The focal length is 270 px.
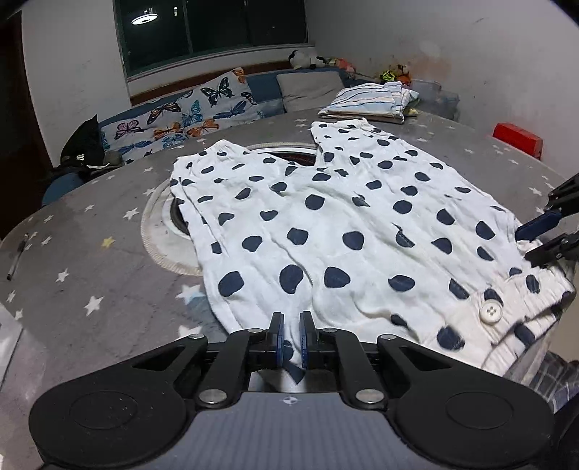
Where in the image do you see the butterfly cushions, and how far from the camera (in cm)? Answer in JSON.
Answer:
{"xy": [188, 112], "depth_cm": 154.6}

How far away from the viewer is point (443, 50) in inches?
49.73

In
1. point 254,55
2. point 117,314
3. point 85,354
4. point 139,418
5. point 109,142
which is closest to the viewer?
point 139,418

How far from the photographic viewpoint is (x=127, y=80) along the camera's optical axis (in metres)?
1.74

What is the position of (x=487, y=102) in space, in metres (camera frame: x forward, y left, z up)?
(1.203, -1.296, 0.996)

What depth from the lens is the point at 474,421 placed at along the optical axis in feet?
0.13

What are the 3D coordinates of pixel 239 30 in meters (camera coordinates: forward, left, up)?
(2.130, 0.561, 2.419)

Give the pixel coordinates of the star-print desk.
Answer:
[109,289]

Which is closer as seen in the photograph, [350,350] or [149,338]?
[350,350]

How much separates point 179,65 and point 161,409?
112.34 inches

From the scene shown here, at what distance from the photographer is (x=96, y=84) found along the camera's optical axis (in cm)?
126.9

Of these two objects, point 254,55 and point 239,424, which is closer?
point 239,424

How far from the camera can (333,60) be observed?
215.9 cm

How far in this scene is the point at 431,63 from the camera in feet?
4.62

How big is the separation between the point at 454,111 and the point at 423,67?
42.4cm

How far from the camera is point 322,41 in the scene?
213.2 centimetres

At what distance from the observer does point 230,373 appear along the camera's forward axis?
0.230 feet

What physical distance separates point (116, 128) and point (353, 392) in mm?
1961

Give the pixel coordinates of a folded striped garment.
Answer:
(369, 103)

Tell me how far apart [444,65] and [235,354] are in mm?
2157
